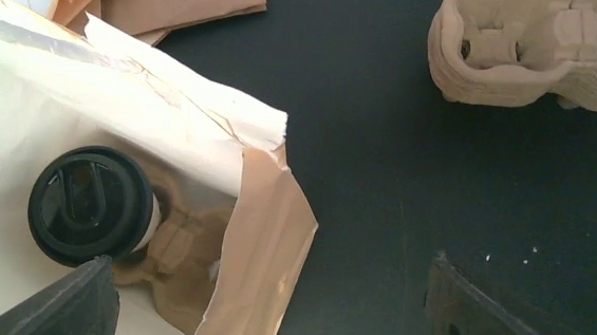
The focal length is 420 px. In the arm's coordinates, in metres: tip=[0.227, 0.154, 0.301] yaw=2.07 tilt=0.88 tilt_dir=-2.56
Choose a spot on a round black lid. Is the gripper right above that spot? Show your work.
Round black lid: pixel (91, 200)
Spot straight below the gripper: (304, 314)
Gap right in the image ≈ -0.142 m
Gap up in the image ≈ 0.071 m
Image right, in the arm's axes = (cos(yaw), sin(yaw)) = (cos(2.07), sin(2.07)) = (-0.479, 0.878)
Image up, in the arm's axes = (-sin(yaw), cos(yaw)) = (-0.878, -0.479)
Move = gap right × image right + gap up × image up = -0.142 × (-0.479, 0.878) + 0.071 × (-0.878, -0.479) = (0.006, -0.159) m
Goal = tip + move = (0.227, 0.154) + (0.006, -0.159) = (0.233, -0.005) m
Length of the move = √(0.006² + (-0.159)²) = 0.159 m
Lined up (within 0.02 m)? 0.159 ≥ 0.02, so no
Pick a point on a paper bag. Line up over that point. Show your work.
Paper bag: pixel (12, 105)
Spot straight below the gripper: (304, 314)
Gap right in the image ≈ -0.182 m
Gap up in the image ≈ 0.122 m
Image right, in the arm's axes = (cos(yaw), sin(yaw)) = (cos(2.07), sin(2.07)) = (-0.479, 0.878)
Image up, in the arm's axes = (-sin(yaw), cos(yaw)) = (-0.878, -0.479)
Move = gap right × image right + gap up × image up = -0.182 × (-0.479, 0.878) + 0.122 × (-0.878, -0.479) = (-0.020, -0.218) m
Goal = tip + move = (0.227, 0.154) + (-0.020, -0.218) = (0.207, -0.064) m
Length of the move = √((-0.020)² + (-0.218)²) = 0.219 m
Lined up to begin with (within 0.02 m)? 0.219 ≥ 0.02, so no
